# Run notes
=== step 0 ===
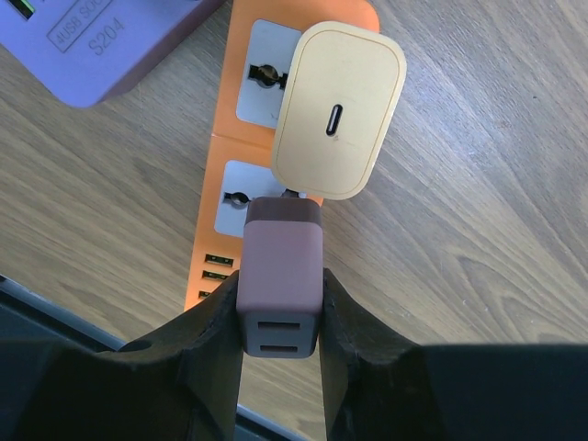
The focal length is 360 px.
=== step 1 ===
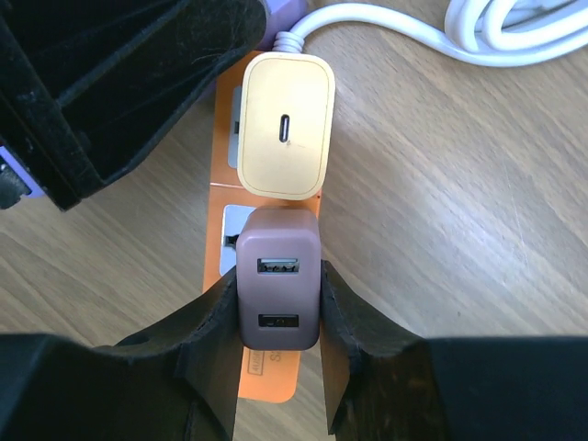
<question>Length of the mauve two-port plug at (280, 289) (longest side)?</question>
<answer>4.9 centimeters</answer>
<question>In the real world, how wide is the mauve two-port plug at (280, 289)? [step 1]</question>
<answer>2.7 centimeters</answer>
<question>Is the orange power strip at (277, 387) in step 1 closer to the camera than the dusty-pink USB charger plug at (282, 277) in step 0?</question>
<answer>no</answer>
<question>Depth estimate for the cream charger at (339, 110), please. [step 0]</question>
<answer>9.2 centimeters</answer>
